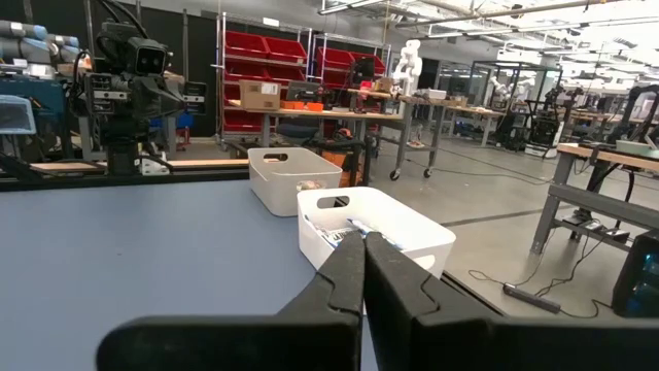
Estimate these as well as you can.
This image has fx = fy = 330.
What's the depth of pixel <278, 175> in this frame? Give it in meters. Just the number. 0.55
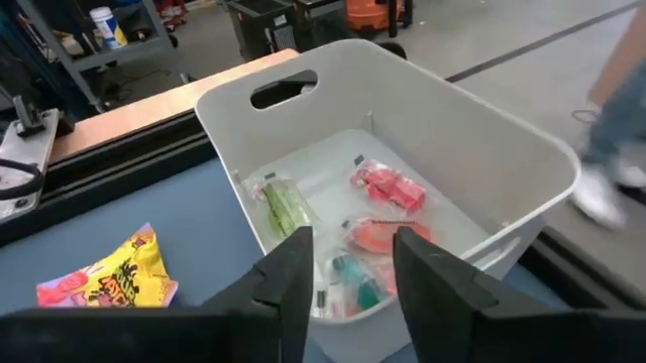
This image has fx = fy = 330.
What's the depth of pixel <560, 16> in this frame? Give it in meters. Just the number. 2.31
